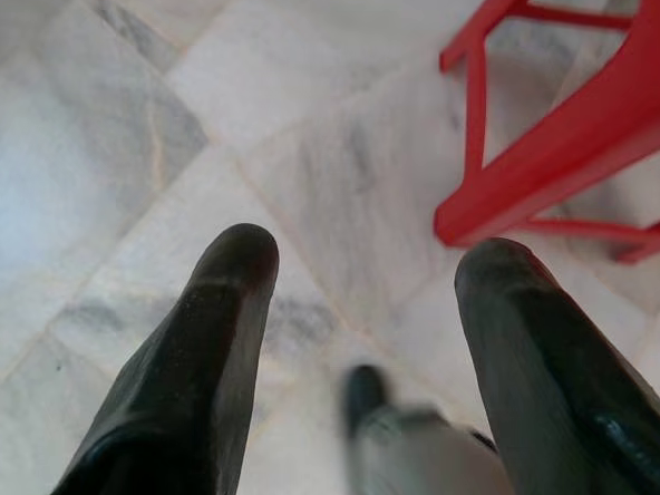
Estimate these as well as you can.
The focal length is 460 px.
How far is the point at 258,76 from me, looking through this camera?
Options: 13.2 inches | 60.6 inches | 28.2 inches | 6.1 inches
28.2 inches
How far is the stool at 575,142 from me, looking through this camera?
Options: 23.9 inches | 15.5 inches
15.5 inches
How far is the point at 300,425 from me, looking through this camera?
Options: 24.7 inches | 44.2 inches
24.7 inches
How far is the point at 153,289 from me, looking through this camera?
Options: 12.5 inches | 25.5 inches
25.5 inches
